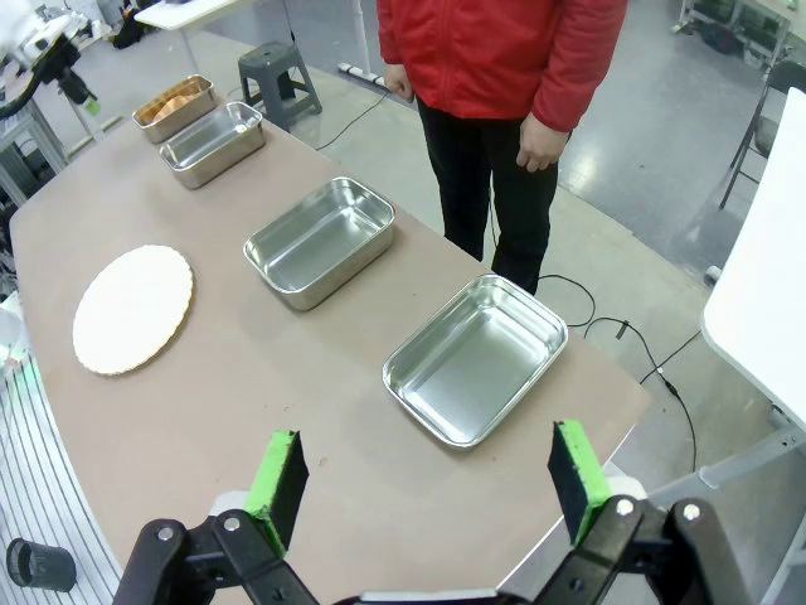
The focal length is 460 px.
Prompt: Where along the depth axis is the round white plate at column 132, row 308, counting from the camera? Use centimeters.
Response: Roughly 59.2 centimeters

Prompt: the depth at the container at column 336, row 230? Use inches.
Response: Roughly 25.1 inches

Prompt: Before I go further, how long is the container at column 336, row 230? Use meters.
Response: Roughly 0.192 meters

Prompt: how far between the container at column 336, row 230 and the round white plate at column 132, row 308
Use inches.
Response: Roughly 12.9 inches

